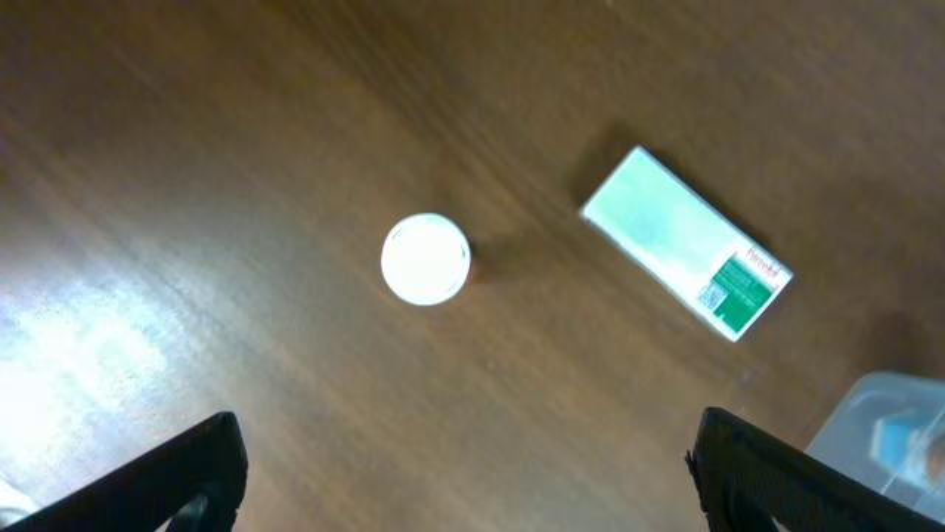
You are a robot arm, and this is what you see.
Query: Which way must you shift to be aligned with the white cap at (x=424, y=256): left or right?
Result: Left, I think.
Query: Looking down the gripper's axis, how far ahead of the tips is the white cap at (x=424, y=256) in centimeters? Roughly is fine.
Result: About 10 cm along the axis.
